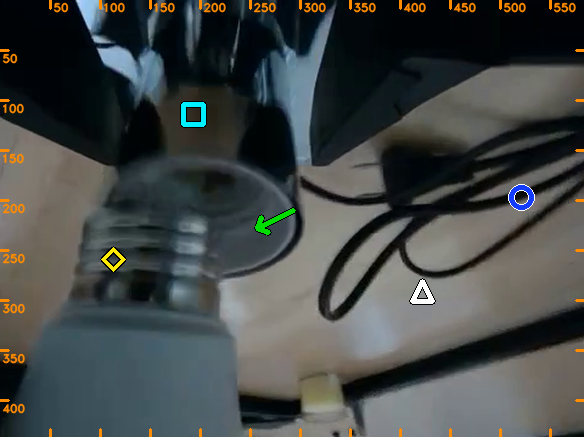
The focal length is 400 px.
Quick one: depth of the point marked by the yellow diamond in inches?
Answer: Approx. 2.8 inches.
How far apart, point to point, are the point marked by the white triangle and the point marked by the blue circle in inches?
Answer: Approx. 4.7 inches.
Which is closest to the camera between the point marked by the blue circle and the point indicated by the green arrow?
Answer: The point indicated by the green arrow.
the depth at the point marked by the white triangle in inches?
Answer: Approx. 11.8 inches.
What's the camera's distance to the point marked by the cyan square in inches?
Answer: Approx. 3.2 inches.
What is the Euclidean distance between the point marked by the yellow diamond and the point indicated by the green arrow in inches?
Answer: Approx. 1.2 inches.
